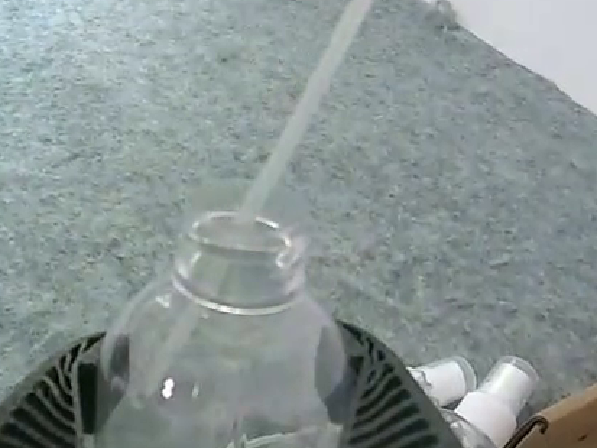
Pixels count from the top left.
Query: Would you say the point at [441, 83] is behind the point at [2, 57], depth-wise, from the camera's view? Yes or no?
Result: yes
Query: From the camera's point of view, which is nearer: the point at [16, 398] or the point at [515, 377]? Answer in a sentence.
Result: That would be the point at [16, 398].
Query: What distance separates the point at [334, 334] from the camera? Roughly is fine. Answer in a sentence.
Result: It's roughly 0.12 metres from the lens.
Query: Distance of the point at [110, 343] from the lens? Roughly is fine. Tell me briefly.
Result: Roughly 0.11 metres from the viewpoint.
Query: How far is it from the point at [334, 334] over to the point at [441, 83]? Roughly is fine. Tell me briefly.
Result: Approximately 0.33 metres.
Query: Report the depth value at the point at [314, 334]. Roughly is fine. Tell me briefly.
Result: Approximately 0.12 metres.
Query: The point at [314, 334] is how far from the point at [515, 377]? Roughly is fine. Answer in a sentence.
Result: That's roughly 0.18 metres.
